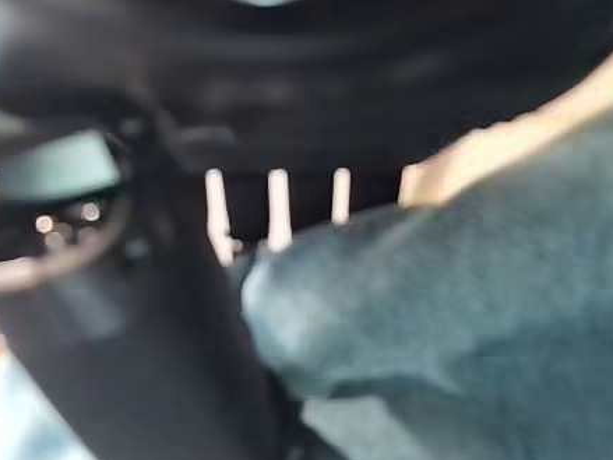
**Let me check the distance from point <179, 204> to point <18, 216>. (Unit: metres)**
Estimated: 0.022 metres.

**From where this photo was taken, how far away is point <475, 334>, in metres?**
Maybe 0.071 metres.

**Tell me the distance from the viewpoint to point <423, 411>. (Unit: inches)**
Roughly 2.9 inches.

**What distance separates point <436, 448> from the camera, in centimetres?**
It's about 7.0 centimetres away.

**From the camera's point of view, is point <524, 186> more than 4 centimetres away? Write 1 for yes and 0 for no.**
1

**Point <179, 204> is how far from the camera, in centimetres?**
Depth: 6.1 centimetres.

